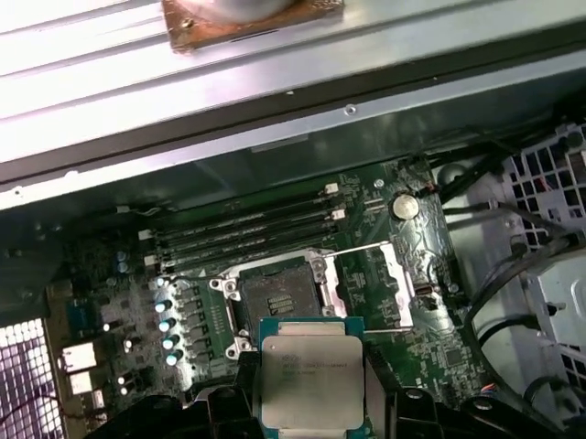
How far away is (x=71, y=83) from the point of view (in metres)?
0.321

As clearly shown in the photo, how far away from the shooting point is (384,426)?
11.2 centimetres

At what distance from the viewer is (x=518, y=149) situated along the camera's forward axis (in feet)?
0.902

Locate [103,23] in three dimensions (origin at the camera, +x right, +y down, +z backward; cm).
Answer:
(-17.0, -18.2, -32.6)

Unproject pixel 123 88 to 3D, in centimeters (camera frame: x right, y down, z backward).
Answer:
(-14.9, -12.0, -32.0)

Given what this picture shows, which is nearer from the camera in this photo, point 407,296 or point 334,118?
point 334,118

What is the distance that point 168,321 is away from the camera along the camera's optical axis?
0.282 meters

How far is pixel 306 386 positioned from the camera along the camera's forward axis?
0.491 ft

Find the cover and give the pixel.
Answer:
(392, 284)

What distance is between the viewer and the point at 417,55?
0.316m

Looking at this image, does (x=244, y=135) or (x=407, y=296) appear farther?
(x=407, y=296)

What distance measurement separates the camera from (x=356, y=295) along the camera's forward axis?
0.286 m

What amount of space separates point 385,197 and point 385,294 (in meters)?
0.077

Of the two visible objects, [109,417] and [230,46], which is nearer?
[109,417]

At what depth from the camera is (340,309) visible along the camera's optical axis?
0.899 feet

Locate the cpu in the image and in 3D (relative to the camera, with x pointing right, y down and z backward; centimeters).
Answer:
[309, 378], at (0.8, 6.4, -15.0)

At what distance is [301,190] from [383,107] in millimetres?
151

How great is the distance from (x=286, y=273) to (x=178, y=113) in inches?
6.64

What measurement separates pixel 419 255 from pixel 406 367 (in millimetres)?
88
